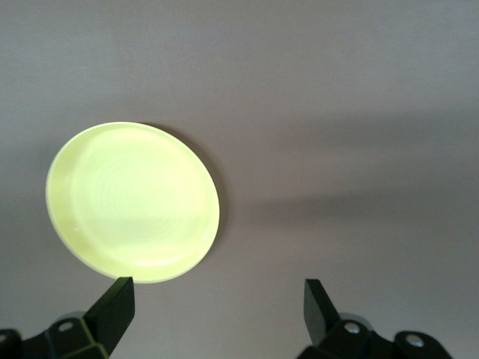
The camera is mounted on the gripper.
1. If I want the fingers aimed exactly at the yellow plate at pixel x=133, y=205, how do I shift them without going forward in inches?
Left by 4.1 inches, then up by 0.6 inches
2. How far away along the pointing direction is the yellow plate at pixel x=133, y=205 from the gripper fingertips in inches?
About 6.1 inches
